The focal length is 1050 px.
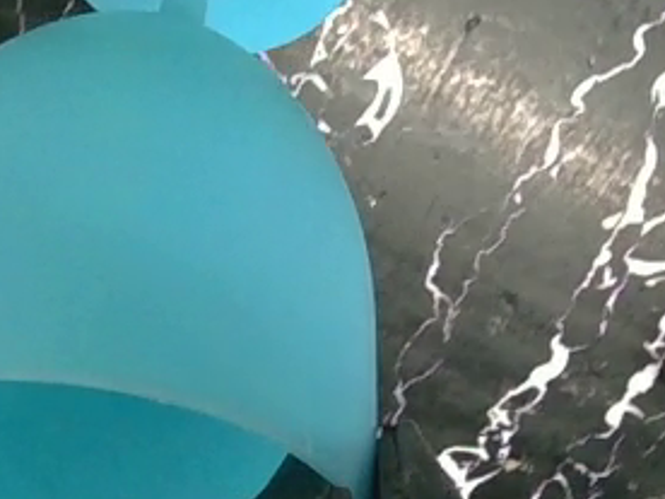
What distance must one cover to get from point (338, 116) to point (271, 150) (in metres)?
0.179

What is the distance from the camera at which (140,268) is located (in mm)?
108

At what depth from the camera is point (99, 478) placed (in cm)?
15.5

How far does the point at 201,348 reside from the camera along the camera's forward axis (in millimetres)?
104

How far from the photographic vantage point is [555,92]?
30.9 cm

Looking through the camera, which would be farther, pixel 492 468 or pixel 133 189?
pixel 492 468

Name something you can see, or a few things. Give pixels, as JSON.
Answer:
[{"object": "light blue plastic wine glass", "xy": [80, 230]}]

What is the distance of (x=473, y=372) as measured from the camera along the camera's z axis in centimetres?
35.9

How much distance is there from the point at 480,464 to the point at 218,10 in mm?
202

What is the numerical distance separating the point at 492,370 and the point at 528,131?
89 millimetres

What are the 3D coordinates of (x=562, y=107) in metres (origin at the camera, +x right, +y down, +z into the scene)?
(0.069, -0.042, 0.311)

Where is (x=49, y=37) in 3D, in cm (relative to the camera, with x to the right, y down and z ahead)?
(-3.8, -2.9, 14.6)

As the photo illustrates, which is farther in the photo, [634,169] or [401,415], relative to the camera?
[401,415]

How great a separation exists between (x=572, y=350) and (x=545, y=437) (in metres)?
0.039

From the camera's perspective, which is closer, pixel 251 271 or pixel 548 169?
pixel 251 271

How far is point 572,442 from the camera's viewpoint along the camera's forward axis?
0.374 m

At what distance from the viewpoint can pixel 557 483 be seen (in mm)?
384

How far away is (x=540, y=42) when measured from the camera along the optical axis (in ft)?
0.989
